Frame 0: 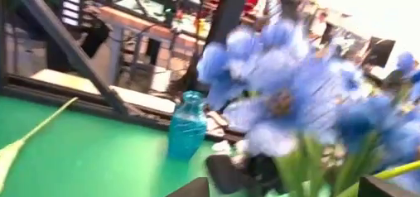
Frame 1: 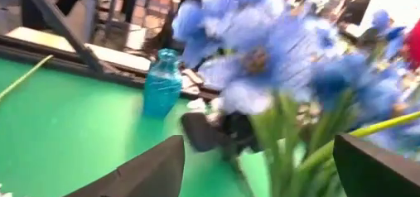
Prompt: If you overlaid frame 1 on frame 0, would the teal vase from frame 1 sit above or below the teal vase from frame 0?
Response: Above

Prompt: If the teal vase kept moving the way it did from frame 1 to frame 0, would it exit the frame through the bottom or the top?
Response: The bottom

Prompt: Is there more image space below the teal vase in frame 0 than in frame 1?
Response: No

